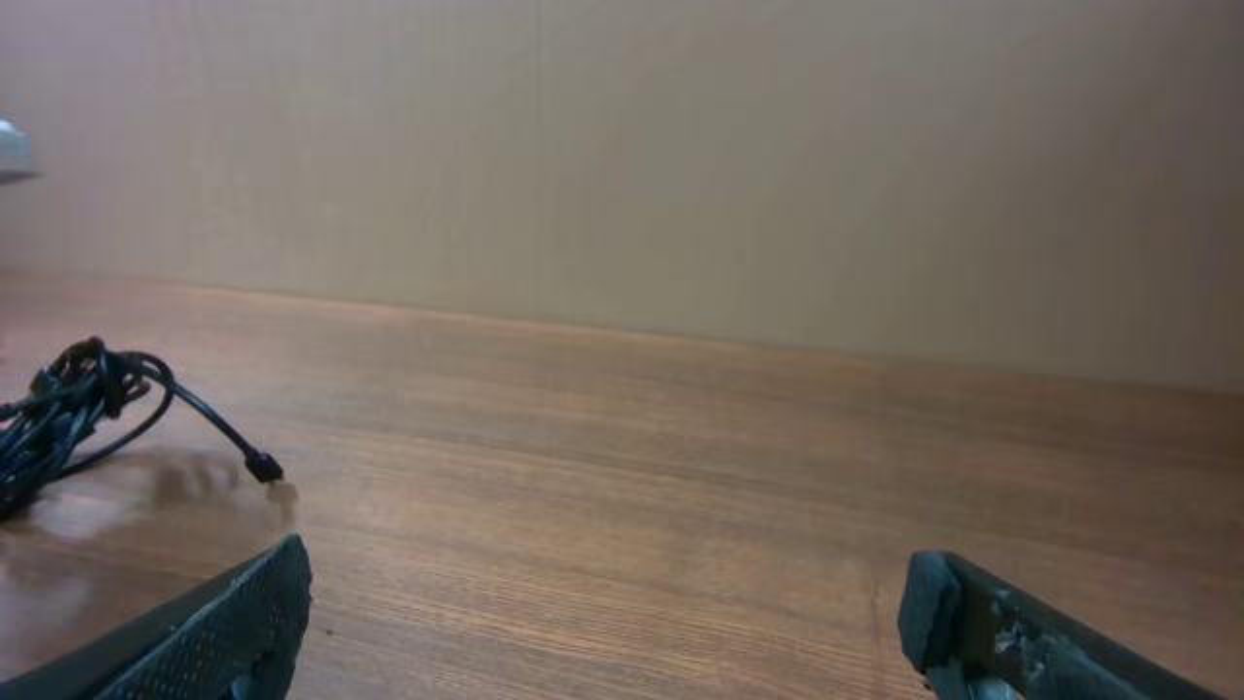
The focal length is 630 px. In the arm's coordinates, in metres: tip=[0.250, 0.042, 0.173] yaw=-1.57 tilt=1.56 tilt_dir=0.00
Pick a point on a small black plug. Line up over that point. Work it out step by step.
Small black plug: at (265, 469)
Going straight down, the gripper lands: below the picture
Offset right in the picture: about -0.223 m
Offset up in the picture: about 0.259 m
Picture right, in the arm's axes = (cos(yaw), sin(yaw)) = (cos(-1.57), sin(-1.57)) = (0.001, -1.000)
Picture up, in the arm's axes = (-sin(yaw), cos(yaw)) = (1.000, 0.001)
Move = offset right * picture right + offset up * picture up = -0.223 * (0.001, -1.000) + 0.259 * (1.000, 0.001) = (0.259, 0.223) m
Target = tip + move = (0.250, 0.042) + (0.259, 0.223) = (0.509, 0.265) m
Length of the move = sqrt(0.259^2 + 0.223^2) = 0.342 m
Lined up before the move (within 0.02 m)? 0.342 >= 0.02, so no
